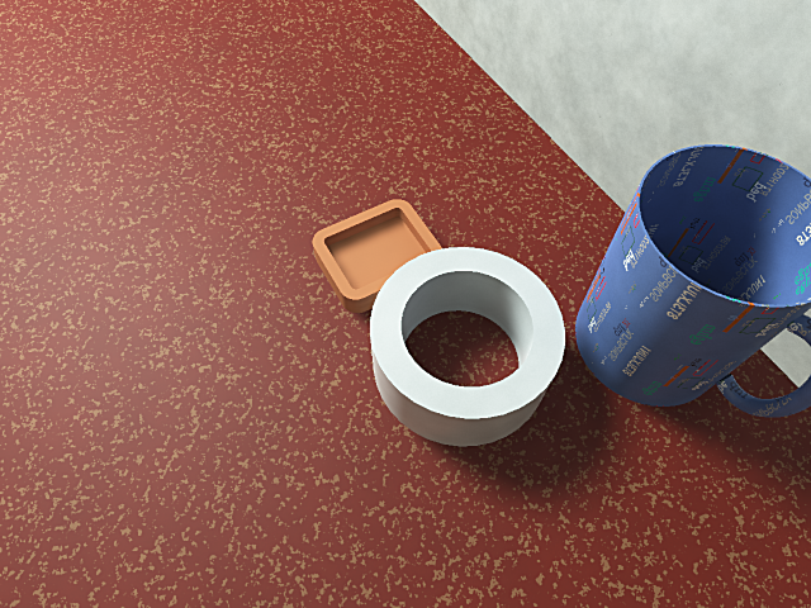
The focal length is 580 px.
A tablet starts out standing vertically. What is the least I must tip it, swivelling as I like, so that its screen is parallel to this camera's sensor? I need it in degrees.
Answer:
59 deg
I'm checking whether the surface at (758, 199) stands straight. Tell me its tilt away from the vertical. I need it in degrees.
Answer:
1 deg
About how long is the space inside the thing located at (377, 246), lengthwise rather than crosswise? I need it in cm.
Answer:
6.1 centimetres
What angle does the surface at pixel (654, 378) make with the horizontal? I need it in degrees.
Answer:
89 deg
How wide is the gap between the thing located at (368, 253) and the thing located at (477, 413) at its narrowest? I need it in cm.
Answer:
0.7 centimetres
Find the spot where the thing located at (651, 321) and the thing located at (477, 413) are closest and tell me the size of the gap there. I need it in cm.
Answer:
2.2 centimetres
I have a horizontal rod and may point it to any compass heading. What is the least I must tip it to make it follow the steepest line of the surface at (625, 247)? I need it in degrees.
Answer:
89 deg
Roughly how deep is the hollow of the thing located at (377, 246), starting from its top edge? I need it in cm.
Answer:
1.0 centimetres
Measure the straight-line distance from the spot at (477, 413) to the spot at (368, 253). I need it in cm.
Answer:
15.2 centimetres
